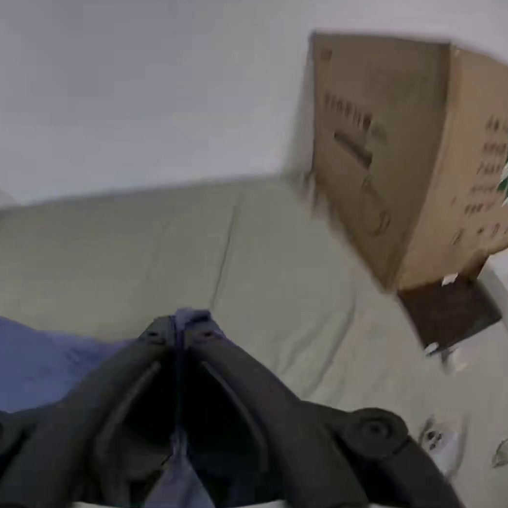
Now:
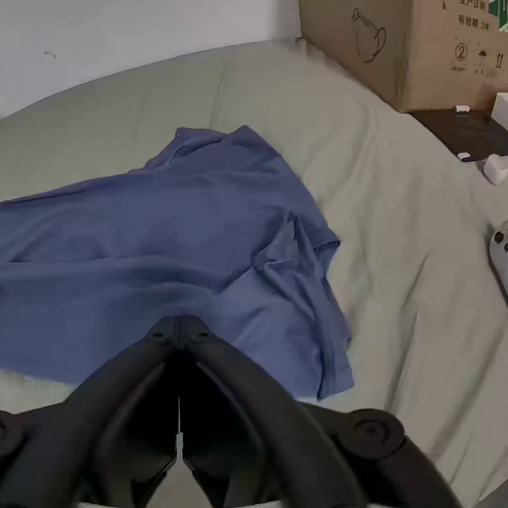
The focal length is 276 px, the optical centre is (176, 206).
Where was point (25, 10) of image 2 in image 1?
[49, 110]
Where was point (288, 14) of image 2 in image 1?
[302, 148]
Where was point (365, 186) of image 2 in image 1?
[330, 390]
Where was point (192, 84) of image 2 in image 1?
[201, 237]
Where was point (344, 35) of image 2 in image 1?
[352, 196]
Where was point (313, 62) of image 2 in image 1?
[317, 219]
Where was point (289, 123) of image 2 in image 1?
[282, 312]
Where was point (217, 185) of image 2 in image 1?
hidden
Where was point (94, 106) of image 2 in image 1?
[107, 235]
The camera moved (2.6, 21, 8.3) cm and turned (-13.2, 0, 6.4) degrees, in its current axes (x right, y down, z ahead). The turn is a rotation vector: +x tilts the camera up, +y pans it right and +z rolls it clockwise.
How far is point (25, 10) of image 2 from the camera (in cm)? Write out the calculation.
In image 1: (49, 110)
Lens distortion: too large to triangulate
Depth ≈ 74.6 cm
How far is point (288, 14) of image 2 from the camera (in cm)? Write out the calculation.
In image 1: (302, 148)
Lens distortion: too large to triangulate
Depth ≈ 77.3 cm
